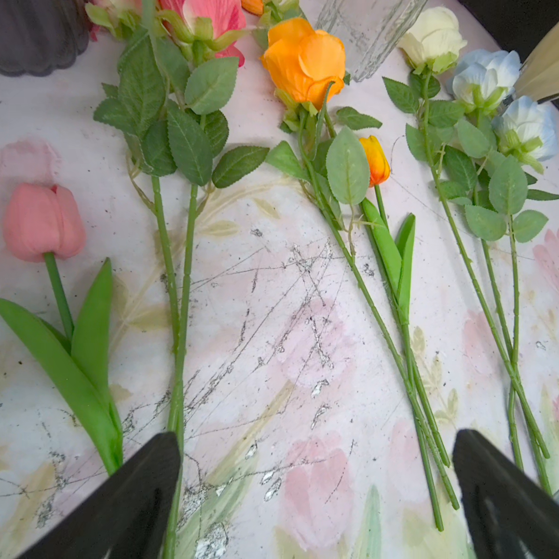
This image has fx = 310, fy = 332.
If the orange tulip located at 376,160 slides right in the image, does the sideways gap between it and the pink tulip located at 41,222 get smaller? no
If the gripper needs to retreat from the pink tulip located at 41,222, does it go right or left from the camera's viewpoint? right
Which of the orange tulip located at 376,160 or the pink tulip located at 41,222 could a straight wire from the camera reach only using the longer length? the orange tulip
